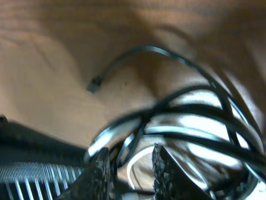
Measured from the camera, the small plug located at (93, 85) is 7.9 in away.
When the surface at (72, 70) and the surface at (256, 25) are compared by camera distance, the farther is the surface at (72, 70).
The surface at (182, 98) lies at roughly 5.9 in from the camera.
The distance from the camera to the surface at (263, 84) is 4.6 in.
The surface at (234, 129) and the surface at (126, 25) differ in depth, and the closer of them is the surface at (234, 129).
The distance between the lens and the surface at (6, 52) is 11.4 in.
